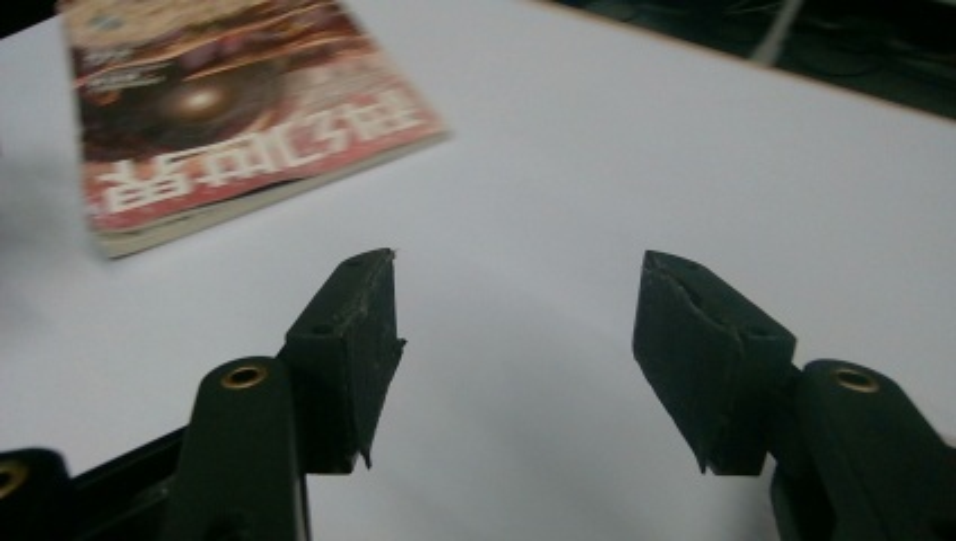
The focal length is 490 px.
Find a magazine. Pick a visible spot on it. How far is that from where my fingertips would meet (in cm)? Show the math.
Where the fingertips would meet: at (516, 298), depth: about 11.2 cm
Magazine: at (237, 125), depth: about 30.5 cm
Forward = object depth - fingertip depth = 30.5 - 11.2 = 19.3 cm
Right of the fingertips: about -15.9 cm
Down from the fingertips: about -9.7 cm
Distance = sqrt(forward^2 + right^2 + down^2) = sqrt(19.3^2 + (-15.9)^2 + (-9.7)^2) = 26.8 cm
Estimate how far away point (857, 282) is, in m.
0.240
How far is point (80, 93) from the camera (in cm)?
32.2
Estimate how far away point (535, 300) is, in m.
0.231
